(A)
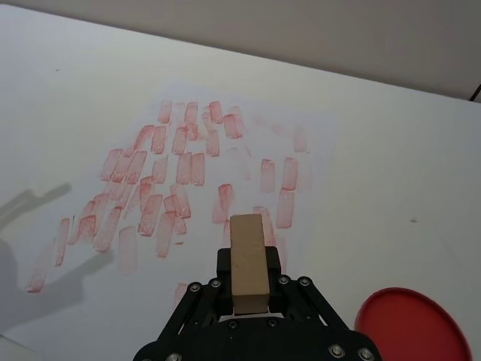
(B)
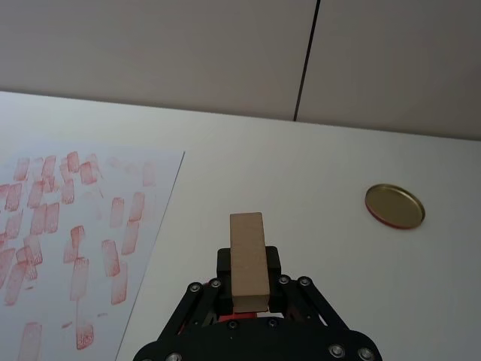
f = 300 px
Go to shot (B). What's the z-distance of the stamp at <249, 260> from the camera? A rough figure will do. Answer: 152 mm
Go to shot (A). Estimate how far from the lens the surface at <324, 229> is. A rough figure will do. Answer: 236 mm
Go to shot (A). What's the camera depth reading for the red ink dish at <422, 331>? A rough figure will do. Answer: 184 mm
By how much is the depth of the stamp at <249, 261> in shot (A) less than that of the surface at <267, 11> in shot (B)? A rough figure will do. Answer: 194 mm
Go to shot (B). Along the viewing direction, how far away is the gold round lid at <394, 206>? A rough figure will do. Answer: 337 mm
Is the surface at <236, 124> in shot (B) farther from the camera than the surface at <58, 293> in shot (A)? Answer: Yes
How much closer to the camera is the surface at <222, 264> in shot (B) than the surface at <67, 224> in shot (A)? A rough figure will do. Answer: 81 mm
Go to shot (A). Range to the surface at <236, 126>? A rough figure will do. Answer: 307 mm
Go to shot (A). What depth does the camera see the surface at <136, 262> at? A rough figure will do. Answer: 218 mm
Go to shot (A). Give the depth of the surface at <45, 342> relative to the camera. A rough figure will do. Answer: 184 mm
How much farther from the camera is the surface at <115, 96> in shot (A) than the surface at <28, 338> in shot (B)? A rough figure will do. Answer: 108 mm
